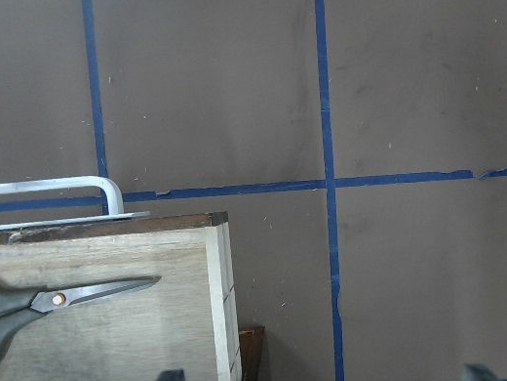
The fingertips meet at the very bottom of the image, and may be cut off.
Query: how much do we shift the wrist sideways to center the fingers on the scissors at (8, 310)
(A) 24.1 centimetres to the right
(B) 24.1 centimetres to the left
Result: (B)
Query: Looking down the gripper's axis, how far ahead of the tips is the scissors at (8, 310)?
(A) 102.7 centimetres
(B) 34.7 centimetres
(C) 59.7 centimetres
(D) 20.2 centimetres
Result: (D)
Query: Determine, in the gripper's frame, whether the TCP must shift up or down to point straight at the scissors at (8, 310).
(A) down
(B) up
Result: (A)
